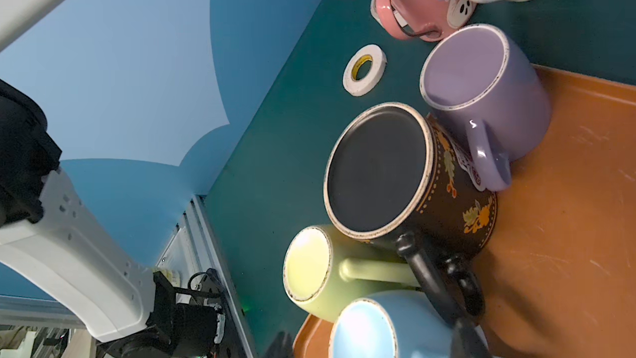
Of the gripper's right or left sides in the wrist camera view, which one has the pink mug at (427, 18)?
right
Suppose a person claims the pink mug at (427, 18) is farther from the lens than the purple mug at (480, 87). Is that person wrong or right?
right
Dragging both straight at the camera, does the pink mug at (427, 18) reach it before the black mug at (410, 200)?
no
